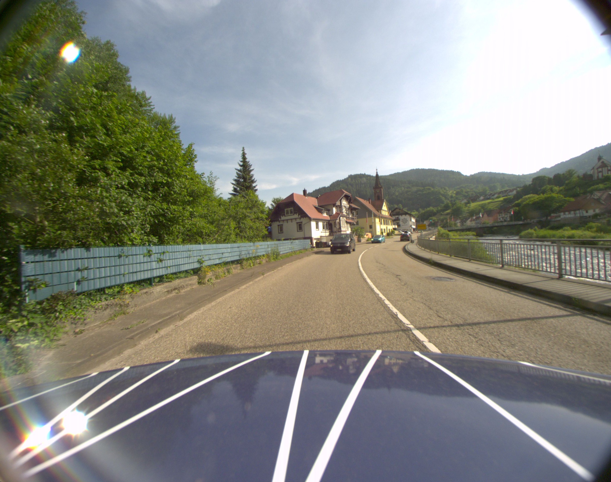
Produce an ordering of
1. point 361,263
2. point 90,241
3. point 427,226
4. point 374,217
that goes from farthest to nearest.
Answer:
point 374,217
point 427,226
point 361,263
point 90,241

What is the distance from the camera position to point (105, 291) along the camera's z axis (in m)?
4.26

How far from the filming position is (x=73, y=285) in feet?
12.2

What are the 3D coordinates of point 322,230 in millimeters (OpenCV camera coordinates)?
(2706, -2152, 37310)

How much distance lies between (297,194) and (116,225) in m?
35.1

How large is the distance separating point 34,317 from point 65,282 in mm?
1342

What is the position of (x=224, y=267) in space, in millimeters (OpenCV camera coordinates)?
(-3821, 1092, 9916)

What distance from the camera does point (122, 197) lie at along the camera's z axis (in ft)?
19.1

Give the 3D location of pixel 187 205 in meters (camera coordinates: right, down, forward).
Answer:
(-4.57, -1.45, 8.27)

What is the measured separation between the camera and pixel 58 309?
3403mm

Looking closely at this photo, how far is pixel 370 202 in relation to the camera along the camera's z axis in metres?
77.8

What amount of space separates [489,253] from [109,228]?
1335cm

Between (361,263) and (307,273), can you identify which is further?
(361,263)

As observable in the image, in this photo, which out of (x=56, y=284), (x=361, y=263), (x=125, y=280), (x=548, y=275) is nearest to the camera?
(x=56, y=284)

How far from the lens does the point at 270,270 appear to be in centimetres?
1084

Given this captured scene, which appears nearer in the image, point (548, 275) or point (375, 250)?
point (548, 275)

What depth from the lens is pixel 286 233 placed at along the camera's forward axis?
123ft

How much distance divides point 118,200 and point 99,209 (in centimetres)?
50

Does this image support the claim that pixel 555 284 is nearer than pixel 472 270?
Yes

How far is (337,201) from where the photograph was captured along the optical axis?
39.7 metres

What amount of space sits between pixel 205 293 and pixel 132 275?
6.55 ft

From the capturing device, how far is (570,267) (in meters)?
6.30

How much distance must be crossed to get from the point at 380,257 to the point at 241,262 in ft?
35.9
